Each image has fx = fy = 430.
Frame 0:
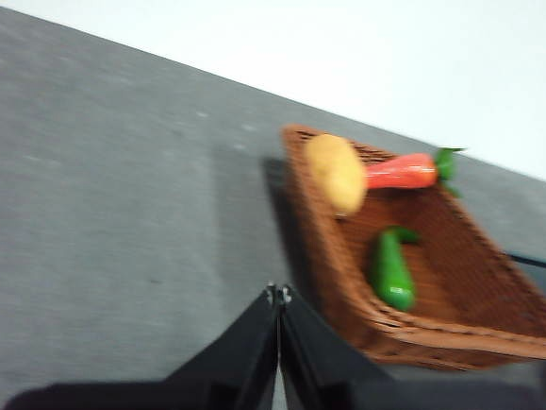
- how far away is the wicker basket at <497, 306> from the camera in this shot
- 0.356 m.
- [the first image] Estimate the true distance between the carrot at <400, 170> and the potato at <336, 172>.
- 0.108 m.
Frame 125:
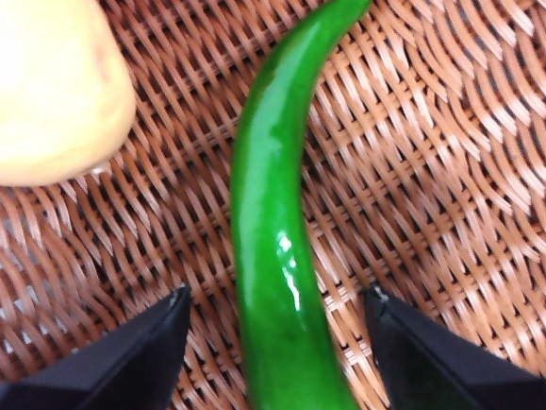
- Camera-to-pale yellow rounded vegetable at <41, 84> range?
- 0.108 m.
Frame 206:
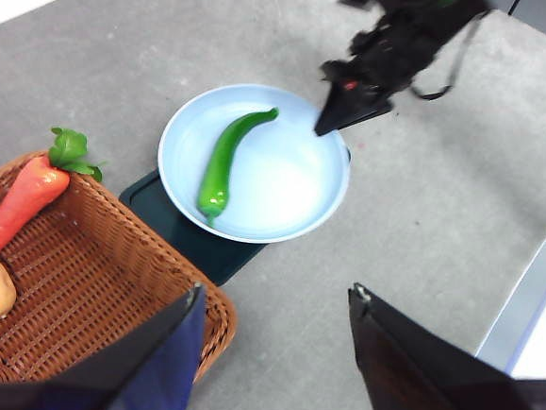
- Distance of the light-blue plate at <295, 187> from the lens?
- 0.523 m.
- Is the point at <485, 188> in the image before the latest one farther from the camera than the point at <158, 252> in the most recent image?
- No.
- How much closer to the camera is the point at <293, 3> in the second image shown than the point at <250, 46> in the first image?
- 0.558 m.
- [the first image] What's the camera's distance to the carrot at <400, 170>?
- 0.468 m.
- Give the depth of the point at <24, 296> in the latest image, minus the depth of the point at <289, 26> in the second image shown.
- 0.262 m.
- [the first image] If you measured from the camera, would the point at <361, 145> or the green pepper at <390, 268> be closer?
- The green pepper at <390, 268>.
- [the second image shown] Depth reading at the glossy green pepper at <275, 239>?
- 0.125 m.
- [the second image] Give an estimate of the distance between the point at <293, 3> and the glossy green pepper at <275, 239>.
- 0.086 m.
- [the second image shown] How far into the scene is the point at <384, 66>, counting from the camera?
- 0.150 m.
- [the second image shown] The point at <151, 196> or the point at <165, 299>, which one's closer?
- The point at <165, 299>.
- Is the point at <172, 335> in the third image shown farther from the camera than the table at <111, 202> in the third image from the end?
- No.
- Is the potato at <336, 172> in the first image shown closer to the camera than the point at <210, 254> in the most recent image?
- Yes.
